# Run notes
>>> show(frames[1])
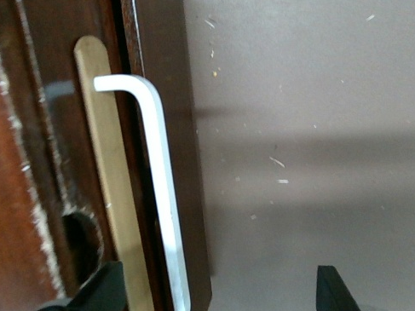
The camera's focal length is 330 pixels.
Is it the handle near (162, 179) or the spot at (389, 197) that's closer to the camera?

The handle near (162, 179) is nearer.

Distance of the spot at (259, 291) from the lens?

37.0 cm, roughly.

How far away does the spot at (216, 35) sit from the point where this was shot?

Estimated at 31.0 cm.

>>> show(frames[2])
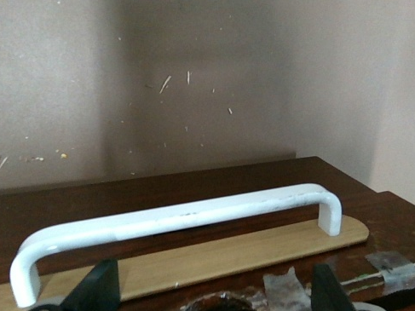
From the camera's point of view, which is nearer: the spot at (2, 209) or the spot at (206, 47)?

I'd say the spot at (2, 209).

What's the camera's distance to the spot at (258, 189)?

Looks like 27.3 cm.

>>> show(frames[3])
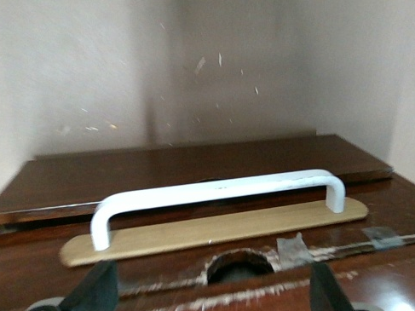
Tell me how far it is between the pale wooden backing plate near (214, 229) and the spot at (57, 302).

Looks like 9.6 cm.

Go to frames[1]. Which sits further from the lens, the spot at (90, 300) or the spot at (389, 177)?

That would be the spot at (389, 177).

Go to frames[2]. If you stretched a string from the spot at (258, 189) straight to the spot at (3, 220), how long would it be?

Somewhere around 19.1 cm.

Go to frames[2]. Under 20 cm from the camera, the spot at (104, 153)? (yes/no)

no

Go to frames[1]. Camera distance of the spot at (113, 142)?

Its depth is about 19.1 cm.

